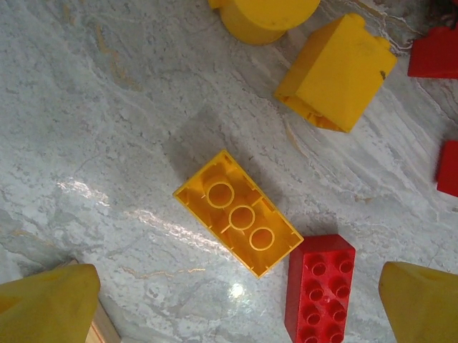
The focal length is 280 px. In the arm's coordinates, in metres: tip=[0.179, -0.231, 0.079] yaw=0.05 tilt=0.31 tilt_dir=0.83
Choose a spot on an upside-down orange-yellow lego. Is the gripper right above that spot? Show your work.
Upside-down orange-yellow lego: at (240, 215)
Where the gripper would land: (215, 222)
Offset right in the picture ≈ 0.012 m
Offset up in the picture ≈ 0.002 m
Picture right, in the arm's axes = (cos(yaw), sin(yaw)) = (cos(0.05), sin(0.05)) = (0.999, 0.050)
Picture up, in the arm's axes = (-sin(yaw), cos(yaw)) = (-0.050, 0.999)
Move = offset right × picture right + offset up × picture up = 0.012 × (0.999, 0.050) + 0.002 × (-0.050, 0.999) = (0.012, 0.003) m
Target = tip + move = (0.179, -0.231) + (0.012, 0.003) = (0.191, -0.228) m
Length of the move = √(0.012² + 0.003²) = 0.012 m
Lined up (within 0.02 m)? 0.012 < 0.02, so yes
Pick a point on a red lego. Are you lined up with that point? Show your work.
Red lego: at (318, 286)
Where the gripper would land: (215, 222)
Offset right in the picture ≈ 0.057 m
Offset up in the picture ≈ -0.044 m
Picture right, in the arm's axes = (cos(yaw), sin(yaw)) = (cos(0.05), sin(0.05)) = (0.999, 0.050)
Picture up, in the arm's axes = (-sin(yaw), cos(yaw)) = (-0.050, 0.999)
Move = offset right × picture right + offset up × picture up = 0.057 × (0.999, 0.050) + (-0.044) × (-0.050, 0.999) = (0.059, -0.041) m
Target = tip + move = (0.179, -0.231) + (0.059, -0.041) = (0.238, -0.272) m
Length of the move = √(0.059² + (-0.041)²) = 0.072 m
Lined up (within 0.02 m)? 0.072 ≥ 0.02, so no
